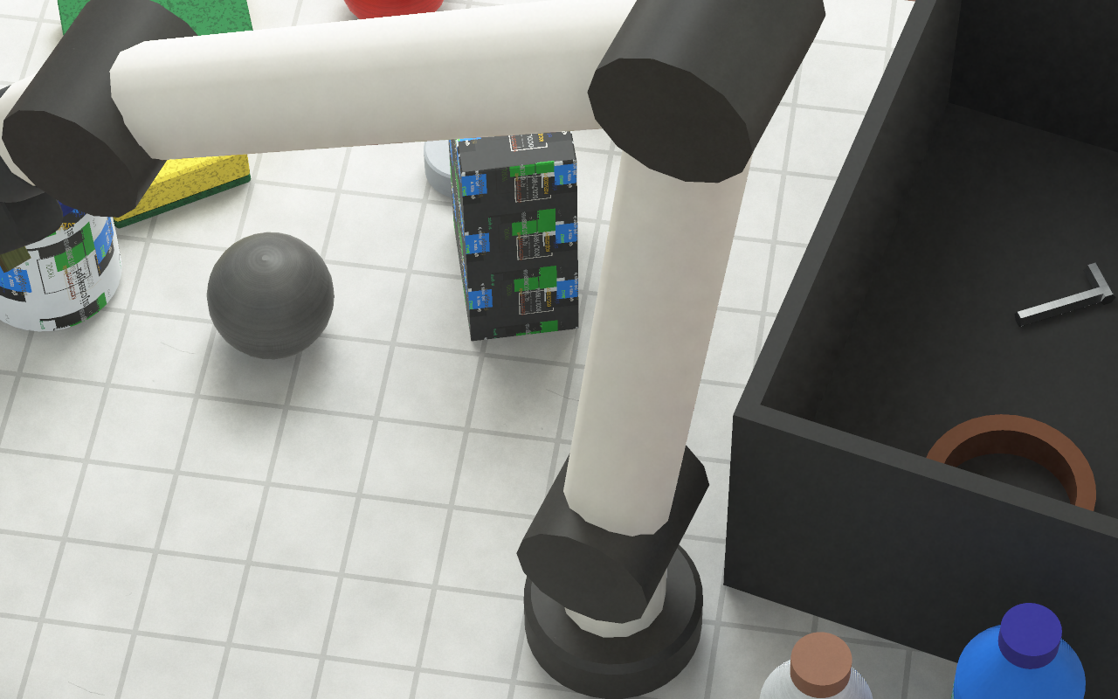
> What's the distance from my viewpoint to the box at (516, 232)? (Unit: m) Leave out the unit.
1.84
> What's the distance from my viewpoint to the ball at (270, 295)? (Unit: m) Leave out the unit.
1.86
> What's the distance from my viewpoint to the spot at pixel (203, 26)? (Unit: m) Leave out the unit.
2.02
> What's the distance from my viewpoint to the hex key at (1071, 301)? (Unit: m) Leave out the unit.
1.91
> What's the distance from my viewpoint to the spot at pixel (518, 691)? (Unit: m) Leave out the unit.
1.78
> What's the distance from my viewpoint to the spot at pixel (273, 410)? (Unit: m) Leave out the unit.
1.89
> Tell me how far into the scene the spot at pixel (556, 230) sits, measured from the camera. (Unit: m) Leave out the unit.
1.84
> Range to the spot at pixel (1073, 368)? (Unit: m) Leave out the unit.
1.90
